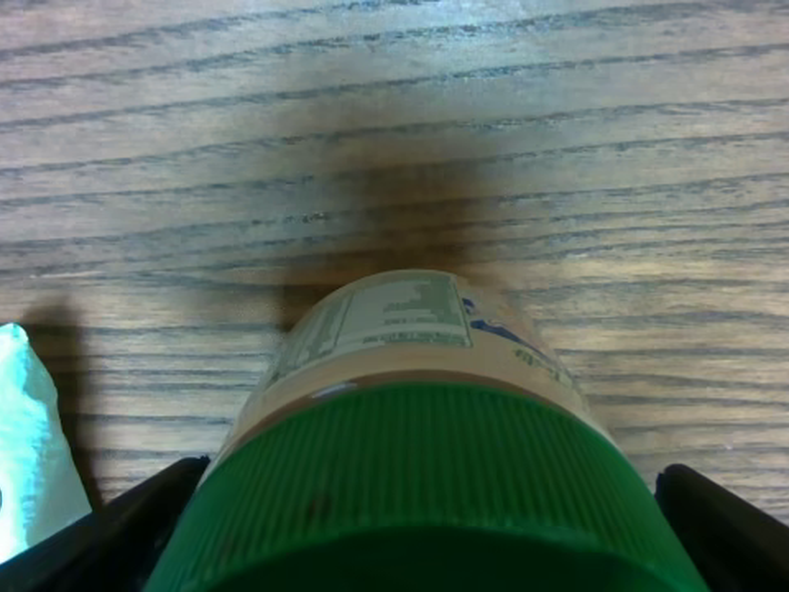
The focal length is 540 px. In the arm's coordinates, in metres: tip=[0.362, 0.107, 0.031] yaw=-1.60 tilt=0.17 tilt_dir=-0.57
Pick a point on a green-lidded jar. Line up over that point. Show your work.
Green-lidded jar: at (419, 471)
Where the gripper would land: (425, 393)
Gap right in the image ≈ -0.005 m
Gap up in the image ≈ 0.026 m (as if seen from straight overhead; perspective puts the point's pixel below the landing spot)
Image right, in the arm's axes = (cos(yaw), sin(yaw)) = (cos(-1.60), sin(-1.60)) = (-0.029, -1.000)
Image up, in the arm's axes = (-sin(yaw), cos(yaw)) = (1.000, -0.029)
Move = gap right × image right + gap up × image up = -0.005 × (-0.029, -1.000) + 0.026 × (1.000, -0.029) = (0.026, 0.004) m
Target = tip + move = (0.362, 0.107) + (0.026, 0.004) = (0.388, 0.111) m
Distance to move = √(0.026² + 0.004²) = 0.026 m
Lined up to begin with (within 0.02 m)? 0.026 ≥ 0.02, so no
